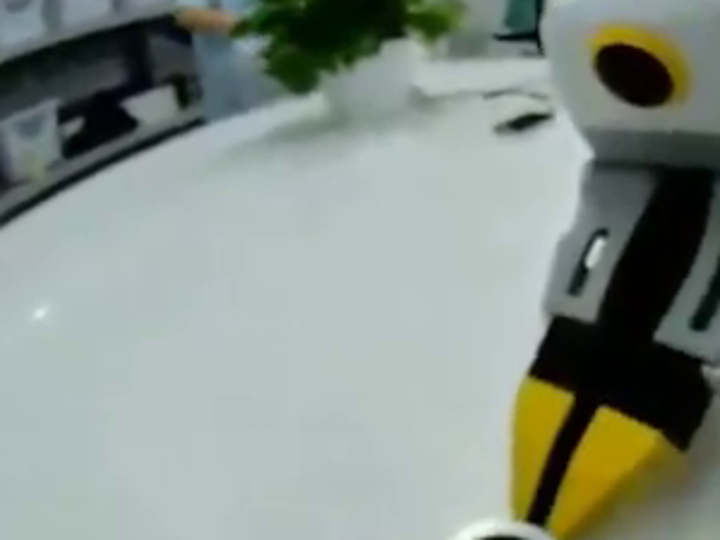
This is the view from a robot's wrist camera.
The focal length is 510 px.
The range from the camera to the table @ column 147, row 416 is 23 cm.
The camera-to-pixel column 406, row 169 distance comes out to 52 cm.
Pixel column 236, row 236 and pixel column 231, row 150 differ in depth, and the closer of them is pixel column 236, row 236.
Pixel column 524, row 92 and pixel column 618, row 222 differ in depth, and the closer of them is pixel column 618, row 222.
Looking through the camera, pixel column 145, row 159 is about 99 cm away.
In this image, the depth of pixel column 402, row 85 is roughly 79 cm.
